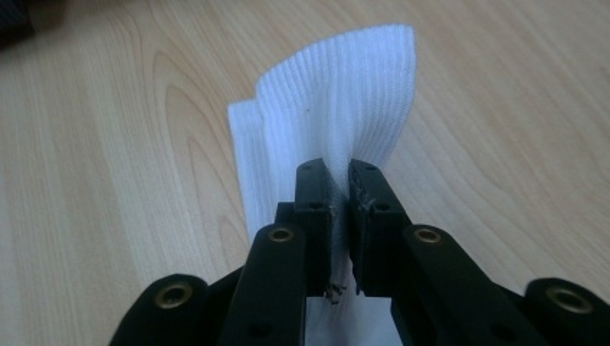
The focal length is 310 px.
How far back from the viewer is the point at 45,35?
20.5 cm

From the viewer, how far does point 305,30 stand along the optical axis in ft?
0.65

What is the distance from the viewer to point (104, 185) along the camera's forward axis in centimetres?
16.4

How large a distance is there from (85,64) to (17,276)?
0.13 m

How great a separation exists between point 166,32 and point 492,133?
20.5 centimetres

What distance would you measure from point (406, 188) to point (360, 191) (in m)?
0.07

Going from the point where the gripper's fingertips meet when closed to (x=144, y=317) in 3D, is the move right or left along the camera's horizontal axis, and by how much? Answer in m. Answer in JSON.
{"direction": "left", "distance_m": 0.036}

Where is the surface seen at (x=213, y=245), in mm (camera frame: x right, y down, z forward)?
(-44, 35, 150)

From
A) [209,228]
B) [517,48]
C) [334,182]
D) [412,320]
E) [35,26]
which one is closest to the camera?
[412,320]

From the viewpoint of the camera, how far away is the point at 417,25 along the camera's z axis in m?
0.19

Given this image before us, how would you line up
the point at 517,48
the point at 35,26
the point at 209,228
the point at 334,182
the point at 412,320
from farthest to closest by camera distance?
the point at 35,26
the point at 517,48
the point at 209,228
the point at 334,182
the point at 412,320

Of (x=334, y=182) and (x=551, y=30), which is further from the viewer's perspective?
(x=551, y=30)

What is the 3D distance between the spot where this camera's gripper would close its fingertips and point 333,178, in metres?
0.009

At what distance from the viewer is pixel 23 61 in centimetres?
19.8

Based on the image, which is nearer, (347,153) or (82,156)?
(347,153)

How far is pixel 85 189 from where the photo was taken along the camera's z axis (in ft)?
0.54

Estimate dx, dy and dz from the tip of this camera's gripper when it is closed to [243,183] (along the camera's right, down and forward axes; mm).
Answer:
(-39, -1, 46)

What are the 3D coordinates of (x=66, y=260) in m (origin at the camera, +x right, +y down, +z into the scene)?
(-0.116, 0.043, 0.151)

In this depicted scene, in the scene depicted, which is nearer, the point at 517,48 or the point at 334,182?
the point at 334,182

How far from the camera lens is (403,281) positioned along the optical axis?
2.89 inches

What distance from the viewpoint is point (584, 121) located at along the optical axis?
0.17 metres

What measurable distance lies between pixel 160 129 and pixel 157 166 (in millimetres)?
23

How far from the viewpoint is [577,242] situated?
14.4 cm

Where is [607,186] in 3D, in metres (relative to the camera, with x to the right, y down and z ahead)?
(0.149, 0.007, 0.152)

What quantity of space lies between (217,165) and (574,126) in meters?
0.19

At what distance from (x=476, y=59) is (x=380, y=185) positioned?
0.14m

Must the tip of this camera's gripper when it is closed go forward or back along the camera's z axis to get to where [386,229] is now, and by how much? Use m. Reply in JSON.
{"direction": "back", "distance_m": 0.036}
